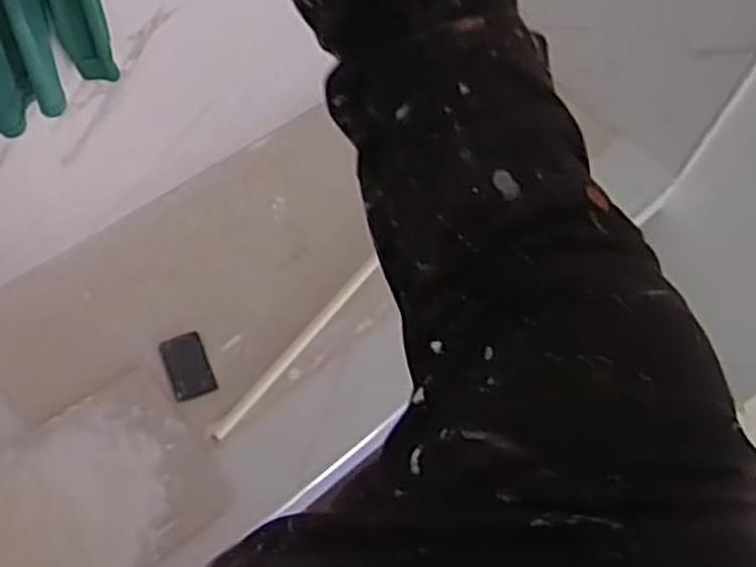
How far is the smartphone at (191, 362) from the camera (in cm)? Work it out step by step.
Opposite edges: (176, 336), (198, 397)
True size across the line of sight ≈ 11.0 cm
Apparent size = √((198 − 176)² + (397 − 336)²) = 65 px
Focal length ≈ 800 px
Distance from the camera = focal length × true size / apparent size = 800 × 11.0 / 65 = 135.4 cm
